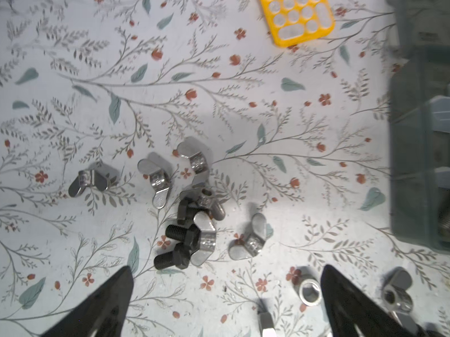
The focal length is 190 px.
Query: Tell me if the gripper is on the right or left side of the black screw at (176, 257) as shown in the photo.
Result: Right
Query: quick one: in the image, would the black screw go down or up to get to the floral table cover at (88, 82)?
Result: Up
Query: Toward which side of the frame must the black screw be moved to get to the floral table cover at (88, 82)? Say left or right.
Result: Left
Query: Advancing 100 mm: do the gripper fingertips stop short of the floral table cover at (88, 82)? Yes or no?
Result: Yes
